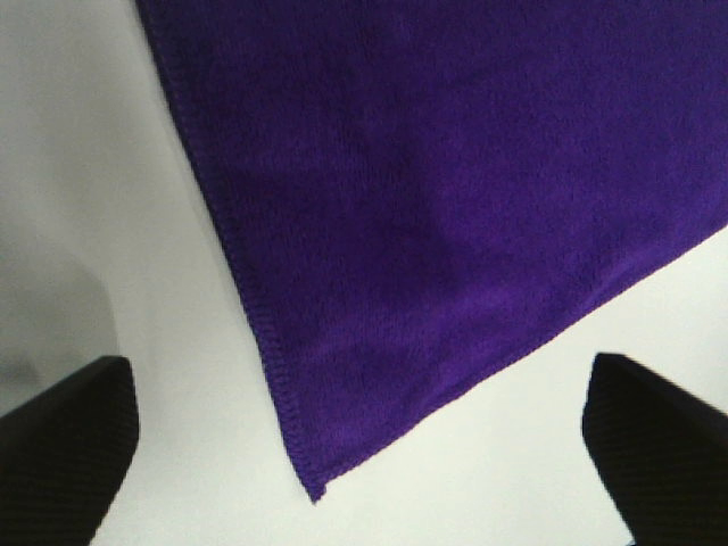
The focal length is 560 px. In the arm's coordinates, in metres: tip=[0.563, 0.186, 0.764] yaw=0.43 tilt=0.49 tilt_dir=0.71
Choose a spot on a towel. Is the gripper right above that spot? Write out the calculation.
Towel: pixel (436, 181)
Going straight down, the gripper lands at: (294, 333)
Offset right in the image: about 0.049 m
Offset up in the image: about 0.039 m
Image right, in the arm's axes = (cos(yaw), sin(yaw)) = (cos(0.43), sin(0.43)) = (0.909, 0.417)
Image up, in the arm's axes = (-sin(yaw), cos(yaw)) = (-0.417, 0.909)
Move = offset right * image right + offset up * image up = 0.049 * (0.909, 0.417) + 0.039 * (-0.417, 0.909) = (0.028, 0.056) m
Target = tip + move = (0.563, 0.186) + (0.028, 0.056) = (0.591, 0.242) m
Length of the move = sqrt(0.028^2 + 0.056^2) = 0.063 m
Lined up (within 0.02 m)? 0.063 >= 0.02, so no
